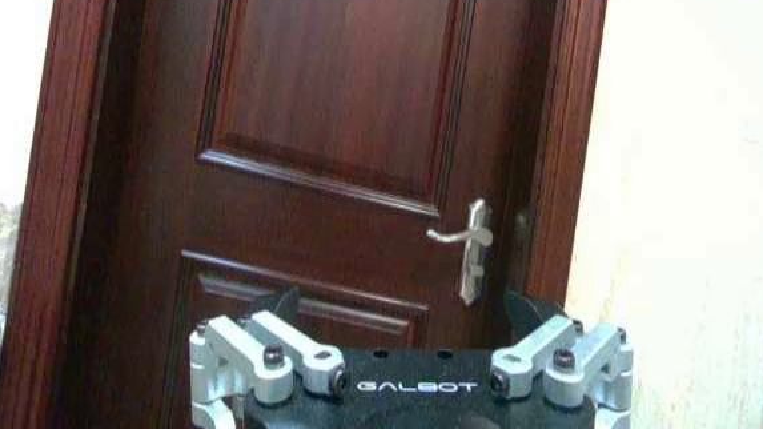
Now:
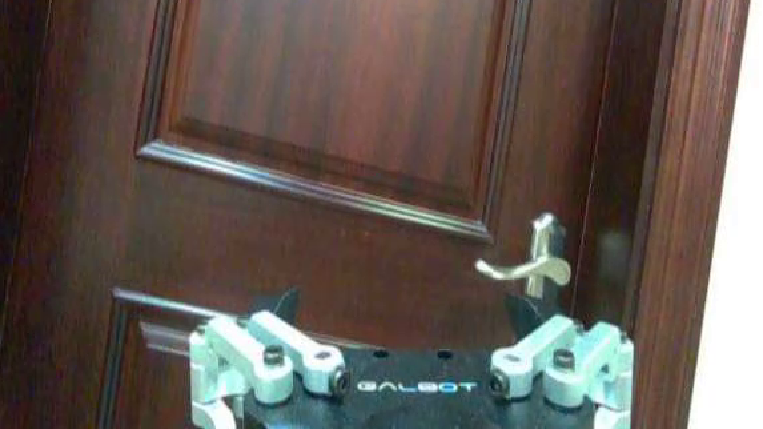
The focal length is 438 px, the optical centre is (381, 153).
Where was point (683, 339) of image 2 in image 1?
[560, 278]
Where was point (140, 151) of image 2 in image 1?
[199, 156]
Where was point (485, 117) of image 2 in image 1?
[436, 132]
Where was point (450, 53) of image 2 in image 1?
[412, 88]
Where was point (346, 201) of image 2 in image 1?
[340, 191]
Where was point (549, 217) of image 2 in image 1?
[480, 201]
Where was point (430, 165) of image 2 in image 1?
[398, 166]
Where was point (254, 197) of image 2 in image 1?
[277, 188]
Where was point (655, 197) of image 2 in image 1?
[543, 186]
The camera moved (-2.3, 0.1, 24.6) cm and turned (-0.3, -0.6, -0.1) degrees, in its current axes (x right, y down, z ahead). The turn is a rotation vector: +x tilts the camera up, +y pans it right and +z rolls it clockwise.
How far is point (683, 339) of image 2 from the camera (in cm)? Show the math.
Same point in image 1: (560, 278)
Lens distortion: small, but non-square pixels can throw off triangulation
Depth ≈ 46.2 cm
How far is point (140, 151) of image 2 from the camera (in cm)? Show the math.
Same point in image 1: (199, 156)
Lens distortion: small
Corrected for the turn = (199, 156) rotated by (0.3, 0.6, 0.1) degrees = (204, 153)
Disparity in x = 204 - 140 = 64 px
Pixels from centre = 204 - 381 = -177 px
Depth = (focal length × move right - pixels from centre × move ahead) / disparity = (438 × (-2.3) - (-177) × 24.6) / 64 = (-1007.4 - (-4354.2)) / 64 = 3346.8 / 64 = 52.3 cm
